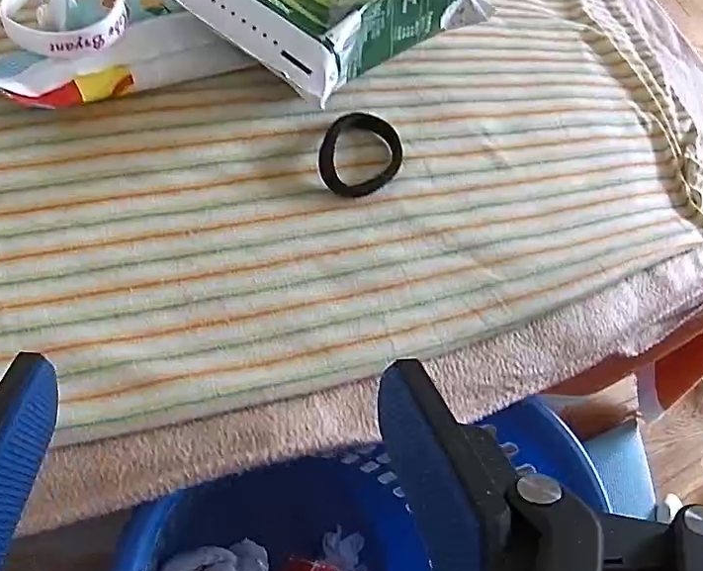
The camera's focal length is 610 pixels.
1. Could you estimate how far the green carton at (334, 17) is from the camera in centimetres? A rough figure will do. Answer in a sentence.
From the lens, the green carton at (334, 17) is about 22 cm away.
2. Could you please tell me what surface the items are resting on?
They are resting on a striped cloth spread over a fuzzy, light-coloured covering.
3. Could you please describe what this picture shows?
A gripper with blue-padded jaws is held near a cloth-covered surface with a black band, a white wristband and some packaging on it, with a blue basket below the edge.
4. quick q: the striped blanket at (112, 220) under 50 cm from the cam? True or false?
True
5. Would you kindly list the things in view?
Black band, white wristband, green and white carton, colourful packet, striped cloth, blue basket, gripper jaws
